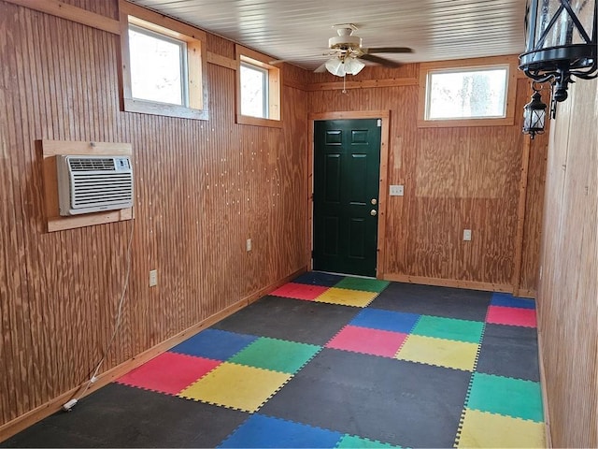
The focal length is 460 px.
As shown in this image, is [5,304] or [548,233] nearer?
[5,304]

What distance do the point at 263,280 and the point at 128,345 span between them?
214cm

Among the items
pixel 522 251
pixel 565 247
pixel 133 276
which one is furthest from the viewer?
pixel 522 251

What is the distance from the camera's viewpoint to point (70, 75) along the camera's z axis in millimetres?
2891

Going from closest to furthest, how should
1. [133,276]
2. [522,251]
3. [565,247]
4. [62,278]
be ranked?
1. [565,247]
2. [62,278]
3. [133,276]
4. [522,251]

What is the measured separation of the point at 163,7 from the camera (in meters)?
3.40

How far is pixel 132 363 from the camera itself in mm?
3502

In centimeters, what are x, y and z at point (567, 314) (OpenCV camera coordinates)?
(126, 42, 216)

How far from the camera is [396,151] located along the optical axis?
5.80 metres

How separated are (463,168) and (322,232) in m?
2.02

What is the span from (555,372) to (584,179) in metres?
1.20

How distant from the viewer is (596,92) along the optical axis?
1711 millimetres

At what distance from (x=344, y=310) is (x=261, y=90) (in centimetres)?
266

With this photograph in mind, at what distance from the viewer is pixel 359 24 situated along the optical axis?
385 cm

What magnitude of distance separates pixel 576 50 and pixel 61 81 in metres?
2.75

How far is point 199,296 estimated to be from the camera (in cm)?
428

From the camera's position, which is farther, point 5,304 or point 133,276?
point 133,276

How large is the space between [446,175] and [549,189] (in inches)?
60.4

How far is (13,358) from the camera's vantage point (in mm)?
2648

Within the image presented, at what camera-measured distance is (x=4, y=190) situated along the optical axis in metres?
2.55

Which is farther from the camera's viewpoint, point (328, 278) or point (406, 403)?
point (328, 278)

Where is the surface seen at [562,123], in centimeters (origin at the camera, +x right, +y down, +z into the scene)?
(182, -70, 318)

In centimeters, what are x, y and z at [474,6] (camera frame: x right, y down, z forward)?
(127, -159, 335)
